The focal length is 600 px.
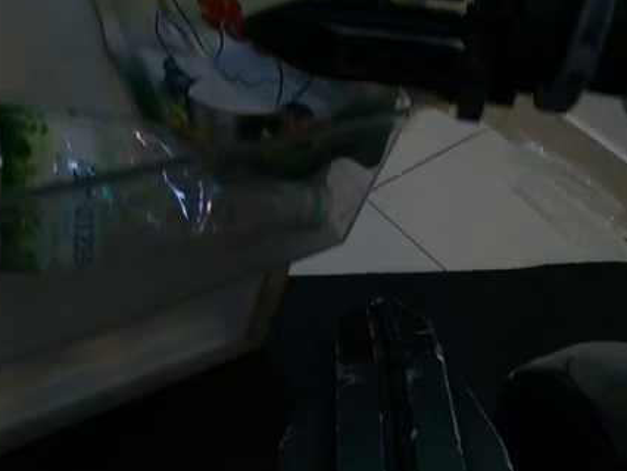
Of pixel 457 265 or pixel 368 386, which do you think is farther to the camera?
pixel 457 265

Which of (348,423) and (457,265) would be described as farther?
(457,265)

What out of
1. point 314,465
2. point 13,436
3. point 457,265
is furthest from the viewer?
point 457,265

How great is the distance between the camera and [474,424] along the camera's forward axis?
0.07m

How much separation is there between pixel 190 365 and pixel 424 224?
1.417 ft

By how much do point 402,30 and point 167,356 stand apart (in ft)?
1.53

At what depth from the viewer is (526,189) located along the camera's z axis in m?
1.01

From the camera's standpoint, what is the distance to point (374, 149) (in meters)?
0.32

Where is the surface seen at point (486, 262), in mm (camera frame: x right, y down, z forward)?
(253, 39, 876)

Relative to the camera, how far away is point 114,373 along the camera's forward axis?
0.57 m

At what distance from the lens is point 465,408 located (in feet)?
0.25

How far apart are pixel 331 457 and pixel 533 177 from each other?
3.431 feet

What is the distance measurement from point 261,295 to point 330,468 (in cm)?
52.0

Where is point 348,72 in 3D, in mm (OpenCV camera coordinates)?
(12, -60, 221)

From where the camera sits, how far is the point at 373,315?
0.09m

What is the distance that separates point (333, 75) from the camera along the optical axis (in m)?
0.23

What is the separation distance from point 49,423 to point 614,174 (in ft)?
3.01

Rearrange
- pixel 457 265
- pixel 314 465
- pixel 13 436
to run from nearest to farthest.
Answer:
pixel 314 465 < pixel 13 436 < pixel 457 265

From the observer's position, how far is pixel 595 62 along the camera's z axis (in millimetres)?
206

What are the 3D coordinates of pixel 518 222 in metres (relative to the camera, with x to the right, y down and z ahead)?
(0.326, -0.021, 0.950)

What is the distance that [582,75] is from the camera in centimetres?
20.9

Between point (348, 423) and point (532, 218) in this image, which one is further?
point (532, 218)

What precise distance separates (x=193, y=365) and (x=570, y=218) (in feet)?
2.25
